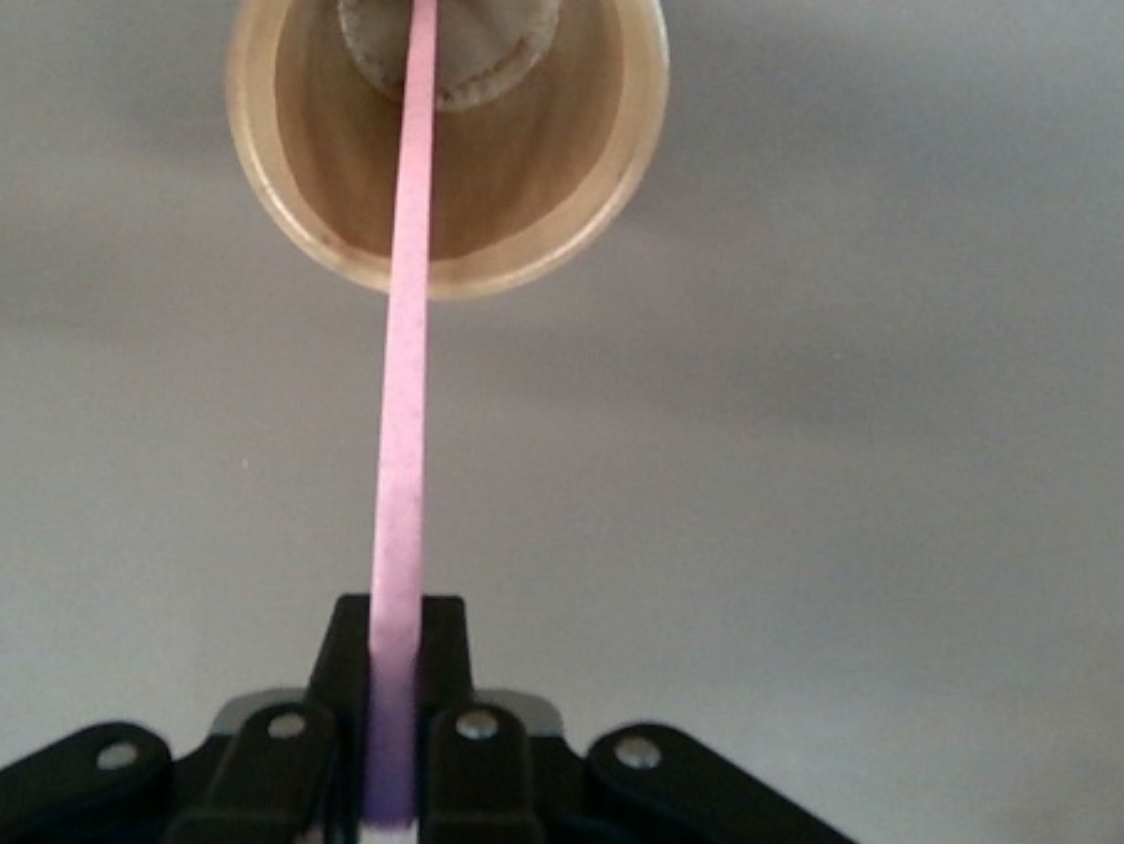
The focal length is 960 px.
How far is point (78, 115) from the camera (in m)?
0.30
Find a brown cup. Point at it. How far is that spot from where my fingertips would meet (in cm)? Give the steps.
Where the fingertips would meet: pixel (407, 654), depth: about 16.4 cm
Brown cup: pixel (311, 137), depth: about 20.8 cm
Ahead = object depth - fingertip depth = 20.8 - 16.4 = 4.4 cm
Right of the fingertips: about -2.4 cm
Down from the fingertips: about -9.6 cm
Distance = sqrt(ahead^2 + right^2 + down^2) = sqrt(4.4^2 + (-2.4)^2 + (-9.6)^2) = 10.8 cm
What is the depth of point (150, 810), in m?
0.11
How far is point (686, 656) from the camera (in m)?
0.41
